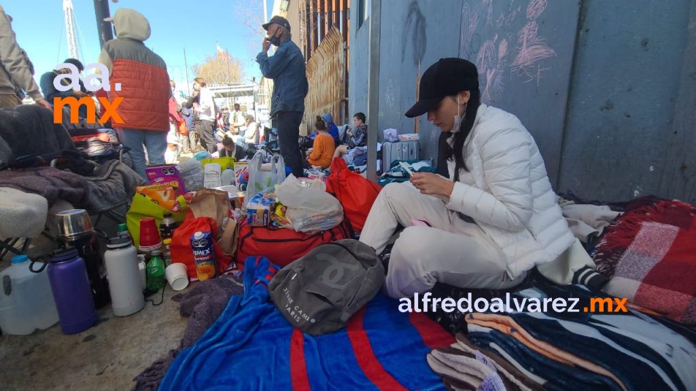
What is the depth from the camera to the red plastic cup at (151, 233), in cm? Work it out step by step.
Edges: (150, 217), (150, 250)
Physical size across the view ≈ 24.4 cm
Apparent size = 250 - 217 = 33 px
Focal length ≈ 330 px
Depth = focal length * physical size / apparent size = 330 * 24.4 / 33 = 244.0 cm
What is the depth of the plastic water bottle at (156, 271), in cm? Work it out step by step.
Edges: (154, 250), (156, 292)
Physical size across the view ≈ 29.7 cm
Apparent size = sqrt((156 - 154)^2 + (292 - 250)^2) = 42 px
Depth = focal length * physical size / apparent size = 330 * 29.7 / 42 = 233.4 cm
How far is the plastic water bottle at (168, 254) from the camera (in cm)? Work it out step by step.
Edges: (166, 238), (167, 267)
Physical size across the view ≈ 22.8 cm
Apparent size = sqrt((167 - 166)^2 + (267 - 238)^2) = 29 px
Depth = focal length * physical size / apparent size = 330 * 22.8 / 29 = 259.4 cm
